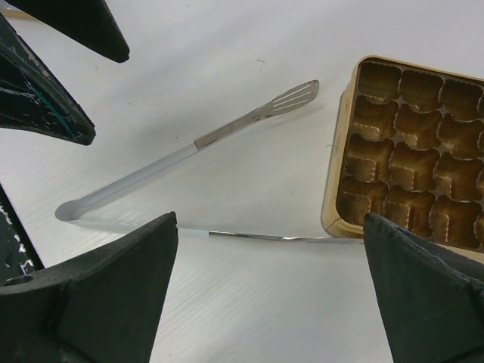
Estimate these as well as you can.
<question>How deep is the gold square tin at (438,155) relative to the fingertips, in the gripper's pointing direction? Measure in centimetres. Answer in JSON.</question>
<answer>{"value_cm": 13.0}</answer>
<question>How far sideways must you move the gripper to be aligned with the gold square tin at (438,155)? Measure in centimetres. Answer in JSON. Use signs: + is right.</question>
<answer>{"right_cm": 15.6}</answer>
